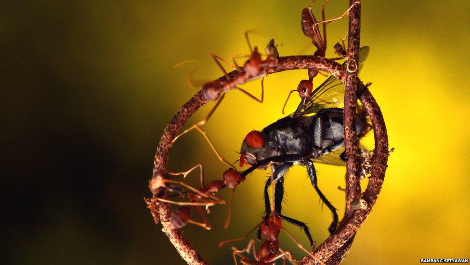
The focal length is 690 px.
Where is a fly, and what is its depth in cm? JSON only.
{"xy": [303, 143], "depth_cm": 6.0}
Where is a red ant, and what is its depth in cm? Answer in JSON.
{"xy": [198, 196], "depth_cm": 5.5}
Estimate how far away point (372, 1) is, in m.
0.082
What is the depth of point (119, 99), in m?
0.079
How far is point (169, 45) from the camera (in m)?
0.081
